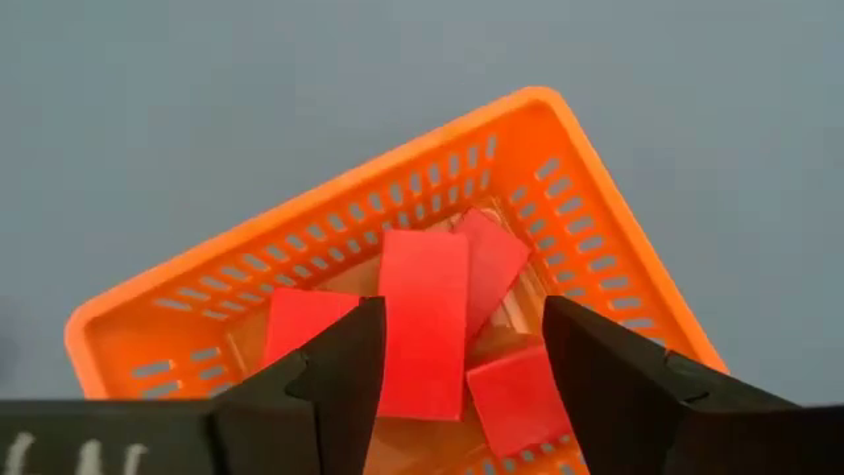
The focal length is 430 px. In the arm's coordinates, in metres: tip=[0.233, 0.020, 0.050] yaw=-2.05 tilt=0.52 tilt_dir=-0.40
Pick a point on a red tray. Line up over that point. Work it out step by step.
Red tray: pixel (198, 317)
Spot straight below the gripper: (459, 312)
Gap right in the image ~ -0.087 m
Gap up in the image ~ -0.002 m
Image right, in the arm's axes = (cos(yaw), sin(yaw)) = (cos(-2.05), sin(-2.05)) = (-0.461, -0.887)
Image up, in the arm's axes = (-sin(yaw), cos(yaw)) = (0.887, -0.461)
Move = gap right * image right + gap up * image up = -0.087 * (-0.461, -0.887) + (-0.002) * (0.887, -0.461) = (0.038, 0.078) m
Goal = tip + move = (0.233, 0.020) + (0.038, 0.078) = (0.271, 0.098) m
Distance to move = sqrt(0.038**2 + 0.078**2) = 0.087 m
Lined up already (within 0.02 m)? 0.087 >= 0.02, so no
